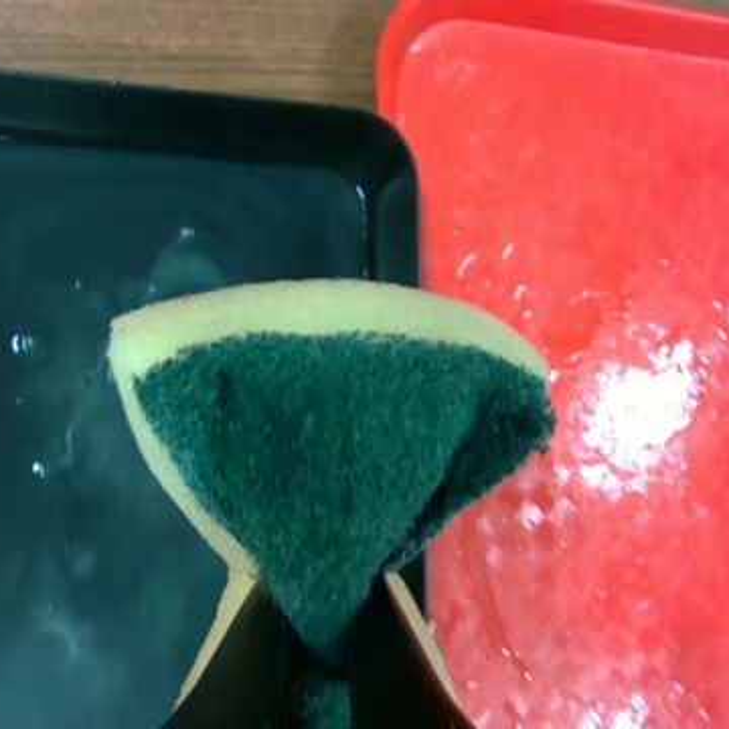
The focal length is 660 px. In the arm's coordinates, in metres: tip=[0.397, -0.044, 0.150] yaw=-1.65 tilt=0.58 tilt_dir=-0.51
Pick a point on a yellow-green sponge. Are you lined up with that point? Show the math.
Yellow-green sponge: at (335, 436)
Where the gripper would land: (318, 598)
Gap right in the image ≈ -0.003 m
Gap up in the image ≈ 0.024 m
Image right, in the arm's axes = (cos(yaw), sin(yaw)) = (cos(-1.65), sin(-1.65)) = (-0.079, -0.997)
Image up, in the arm's axes = (-sin(yaw), cos(yaw)) = (0.997, -0.079)
Move = gap right * image right + gap up * image up = -0.003 * (-0.079, -0.997) + 0.024 * (0.997, -0.079) = (0.024, 0.001) m
New position = tip + move = (0.397, -0.044) + (0.024, 0.001) = (0.421, -0.043) m
Distance to move = sqrt(0.024^2 + 0.001^2) = 0.024 m
Lined up (within 0.02 m)? 0.024 >= 0.02, so no
